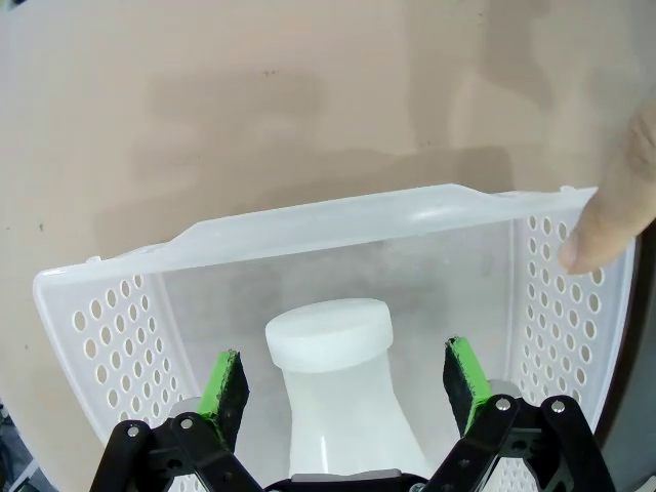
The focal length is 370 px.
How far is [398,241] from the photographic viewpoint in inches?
6.70

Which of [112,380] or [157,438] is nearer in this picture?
[157,438]

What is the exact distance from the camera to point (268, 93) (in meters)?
0.151

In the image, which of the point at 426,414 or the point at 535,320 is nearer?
the point at 535,320

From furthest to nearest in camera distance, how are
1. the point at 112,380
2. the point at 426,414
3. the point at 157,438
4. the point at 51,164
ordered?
the point at 426,414
the point at 51,164
the point at 112,380
the point at 157,438

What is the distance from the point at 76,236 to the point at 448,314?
0.659ft

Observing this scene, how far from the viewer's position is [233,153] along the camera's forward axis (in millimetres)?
159

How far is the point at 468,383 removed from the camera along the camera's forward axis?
0.107m

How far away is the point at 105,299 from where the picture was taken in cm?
13.3

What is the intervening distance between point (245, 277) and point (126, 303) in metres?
0.058

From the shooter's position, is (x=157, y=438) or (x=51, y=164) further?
(x=51, y=164)

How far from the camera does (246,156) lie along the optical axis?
15.9 cm

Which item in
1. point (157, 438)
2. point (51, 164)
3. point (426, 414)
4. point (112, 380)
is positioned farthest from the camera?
point (426, 414)

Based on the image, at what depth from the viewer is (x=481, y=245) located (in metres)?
0.171

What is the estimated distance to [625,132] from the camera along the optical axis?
0.156 metres

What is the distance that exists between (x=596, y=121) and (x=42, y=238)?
31.3 cm

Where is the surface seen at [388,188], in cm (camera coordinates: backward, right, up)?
(-16.4, 2.8, 2.8)

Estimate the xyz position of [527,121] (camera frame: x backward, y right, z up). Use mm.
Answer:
(-156, 97, 63)

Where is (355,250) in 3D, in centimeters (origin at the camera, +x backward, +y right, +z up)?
(-17.1, 1.3, 0.0)

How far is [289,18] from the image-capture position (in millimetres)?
142

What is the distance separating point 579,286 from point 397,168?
9.4 centimetres

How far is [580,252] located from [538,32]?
0.119m

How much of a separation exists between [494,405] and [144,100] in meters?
0.185
